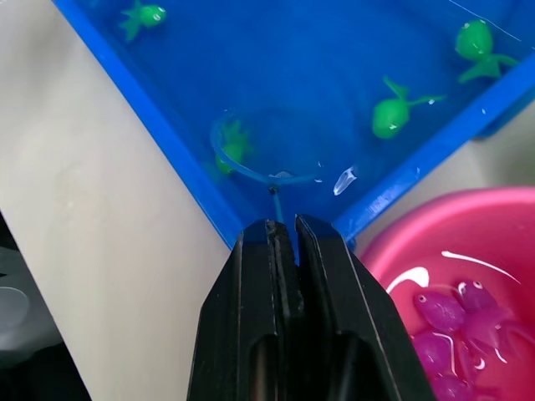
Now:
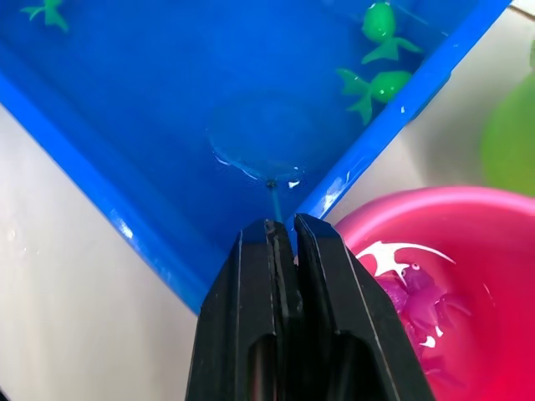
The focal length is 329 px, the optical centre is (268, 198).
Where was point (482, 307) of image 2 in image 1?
out of view
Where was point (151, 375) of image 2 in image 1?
out of view
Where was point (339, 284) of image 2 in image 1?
on the gripper
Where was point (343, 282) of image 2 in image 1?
on the gripper
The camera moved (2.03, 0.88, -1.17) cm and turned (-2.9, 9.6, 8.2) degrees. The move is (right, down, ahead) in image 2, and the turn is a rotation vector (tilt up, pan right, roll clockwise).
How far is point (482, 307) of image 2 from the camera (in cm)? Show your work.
Same point in image 1: out of view, so can't triangulate
Depth ≈ 15.2 cm
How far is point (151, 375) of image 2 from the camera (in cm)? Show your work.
Same point in image 1: out of view, so can't triangulate
Depth ≈ 17.0 cm
